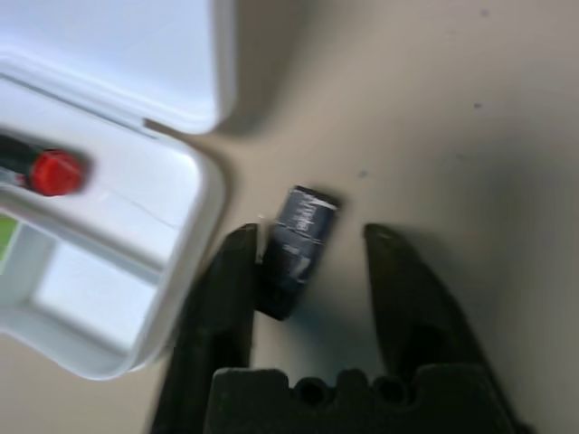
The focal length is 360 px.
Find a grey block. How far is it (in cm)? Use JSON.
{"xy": [298, 243], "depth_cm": 11.3}
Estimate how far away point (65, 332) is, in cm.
13.5
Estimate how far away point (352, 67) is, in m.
0.13
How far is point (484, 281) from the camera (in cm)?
11.2
